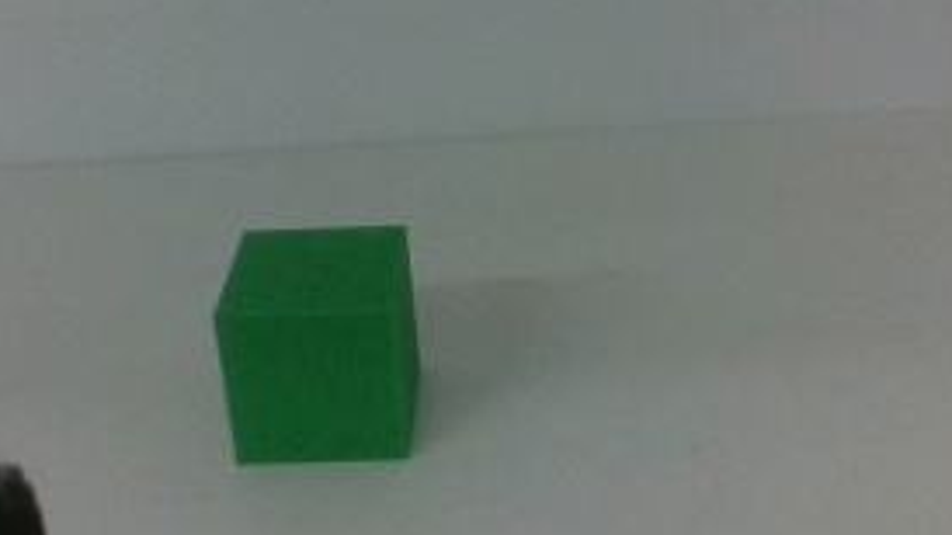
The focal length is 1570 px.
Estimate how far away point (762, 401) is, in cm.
46.6
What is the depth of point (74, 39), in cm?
63.4
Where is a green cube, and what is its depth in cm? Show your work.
Pixel: (314, 349)
Edge pixels: (312, 232), (321, 461)
Size in the image = √((321 − 312)² + (461 − 232)²) = 229 px
Actual size ≈ 6.7 cm
Distance = focal length × actual size / size in the image = 1570 × 6.7 / 229 = 45.9 cm
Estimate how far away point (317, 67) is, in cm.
64.1
